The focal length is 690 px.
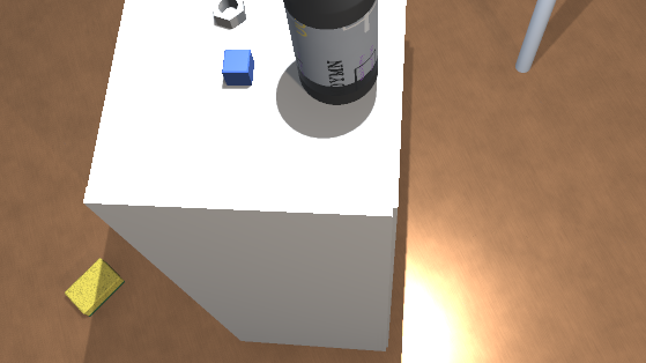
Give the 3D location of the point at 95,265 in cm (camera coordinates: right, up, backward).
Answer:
(-40.7, -14.9, -120.1)

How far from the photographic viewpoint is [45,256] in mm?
1248

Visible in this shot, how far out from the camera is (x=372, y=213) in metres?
0.52

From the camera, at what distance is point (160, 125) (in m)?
0.56

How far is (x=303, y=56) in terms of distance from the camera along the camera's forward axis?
508 mm

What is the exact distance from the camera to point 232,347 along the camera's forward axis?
1.16 meters

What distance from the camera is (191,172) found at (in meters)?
0.55

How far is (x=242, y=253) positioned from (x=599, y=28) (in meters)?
0.98

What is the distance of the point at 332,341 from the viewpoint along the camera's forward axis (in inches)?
42.76

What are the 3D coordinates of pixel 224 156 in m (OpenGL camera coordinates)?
(-0.079, 0.020, -0.548)

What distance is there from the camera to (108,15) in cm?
144.5

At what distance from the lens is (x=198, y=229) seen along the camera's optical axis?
0.58 metres

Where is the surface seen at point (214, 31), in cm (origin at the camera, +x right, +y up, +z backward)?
(-9.4, 12.9, -59.5)

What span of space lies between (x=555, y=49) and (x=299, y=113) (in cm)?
91.6
